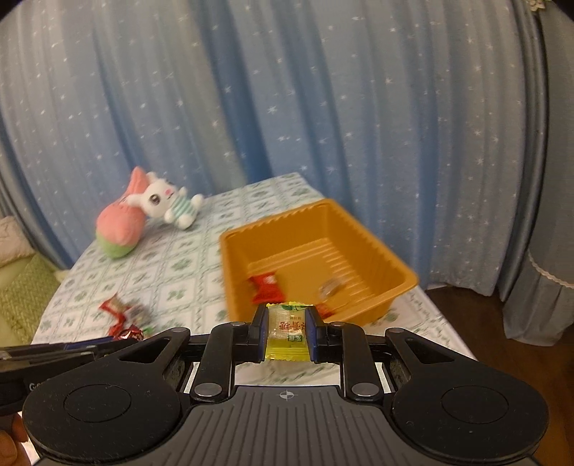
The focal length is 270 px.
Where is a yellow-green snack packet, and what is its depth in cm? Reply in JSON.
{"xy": [286, 337], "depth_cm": 12.5}
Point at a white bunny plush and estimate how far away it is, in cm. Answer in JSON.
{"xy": [162, 199], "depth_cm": 61.3}
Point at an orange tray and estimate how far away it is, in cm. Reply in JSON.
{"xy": [314, 243], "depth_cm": 48.5}
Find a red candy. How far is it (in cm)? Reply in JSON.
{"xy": [269, 293], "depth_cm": 38.1}
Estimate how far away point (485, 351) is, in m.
0.871
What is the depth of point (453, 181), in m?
0.898
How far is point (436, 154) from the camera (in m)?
0.831
